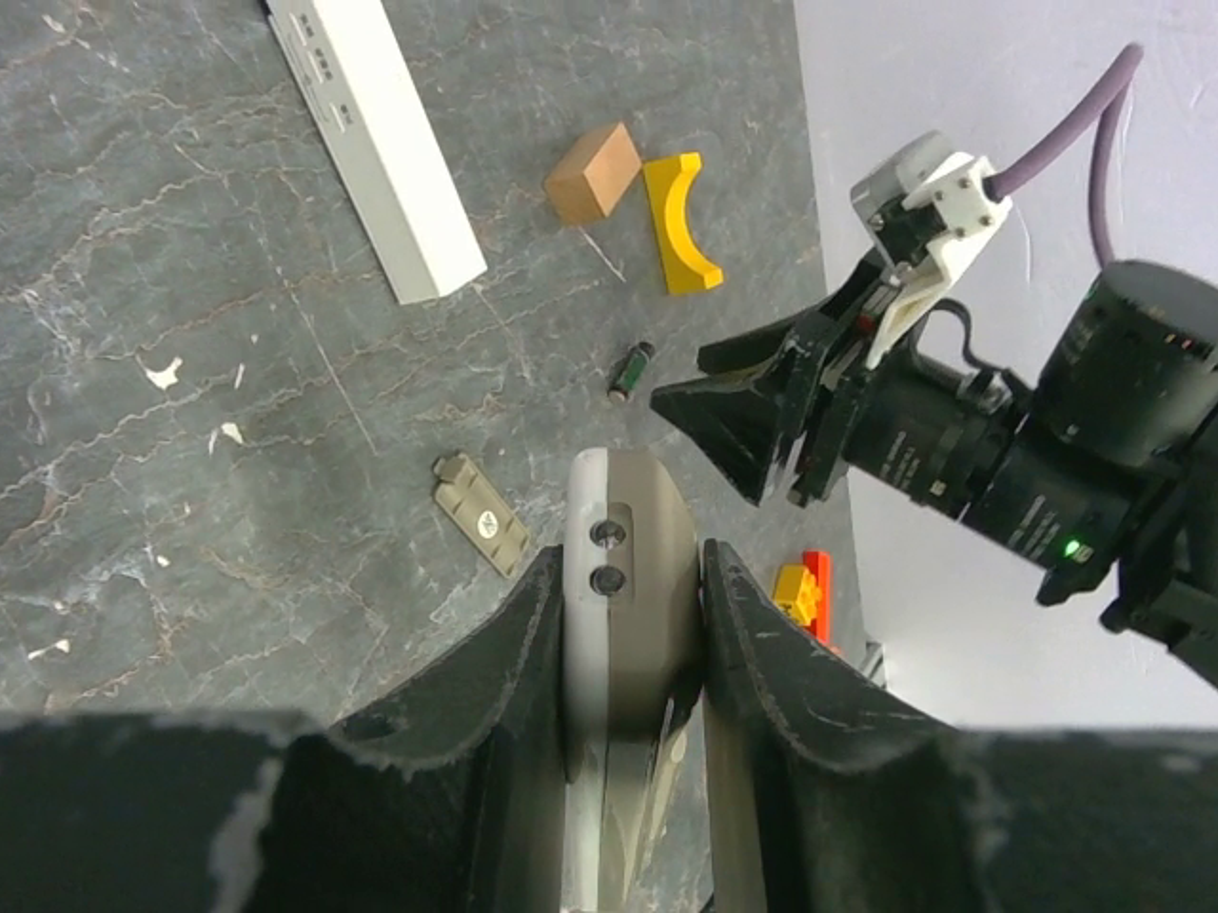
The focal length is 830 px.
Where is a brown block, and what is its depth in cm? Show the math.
Pixel: (594, 172)
Edges: (567, 151), (621, 197)
Size in the image = sqrt((621 - 567)^2 + (197 - 151)^2) = 71 px
Physical size: about 3.4 cm
Depth = focal length * physical size / size in the image = 830 * 3.4 / 71 = 39.7 cm
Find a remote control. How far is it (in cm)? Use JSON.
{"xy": [625, 524], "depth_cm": 12.3}
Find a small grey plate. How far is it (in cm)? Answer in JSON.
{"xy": [480, 514], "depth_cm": 33.6}
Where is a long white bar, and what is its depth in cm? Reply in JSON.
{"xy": [377, 137], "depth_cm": 26.9}
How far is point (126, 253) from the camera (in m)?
0.222
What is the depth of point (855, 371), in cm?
31.3
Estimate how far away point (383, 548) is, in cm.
29.3
